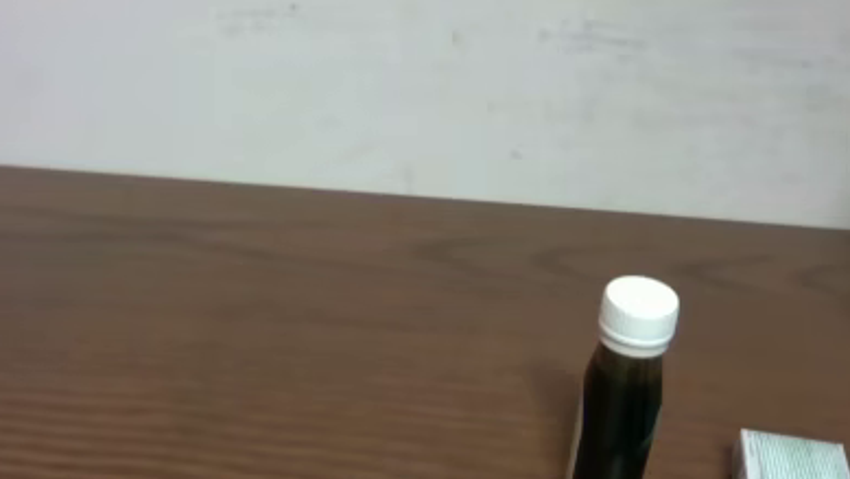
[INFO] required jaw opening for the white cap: 3 centimetres
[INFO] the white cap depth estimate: 27 centimetres
